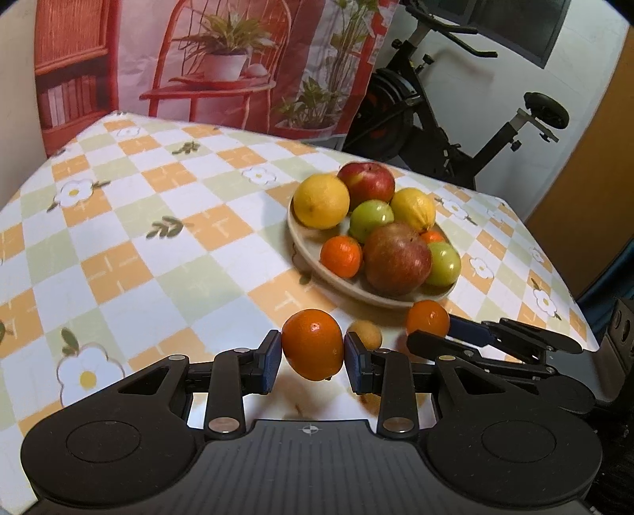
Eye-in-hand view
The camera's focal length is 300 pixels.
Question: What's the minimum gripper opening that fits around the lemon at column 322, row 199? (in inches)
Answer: Just about 2.2 in.

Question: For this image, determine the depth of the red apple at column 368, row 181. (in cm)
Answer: Roughly 31.1 cm.

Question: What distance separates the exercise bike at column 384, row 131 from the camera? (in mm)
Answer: Roughly 1265 mm from the viewpoint.

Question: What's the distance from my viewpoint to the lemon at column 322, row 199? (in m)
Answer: It's roughly 0.277 m from the lens.

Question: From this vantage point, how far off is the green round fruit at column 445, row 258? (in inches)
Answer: Estimated at 10.5 in.

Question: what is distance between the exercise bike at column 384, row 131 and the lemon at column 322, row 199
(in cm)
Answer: They're about 119.4 cm apart.

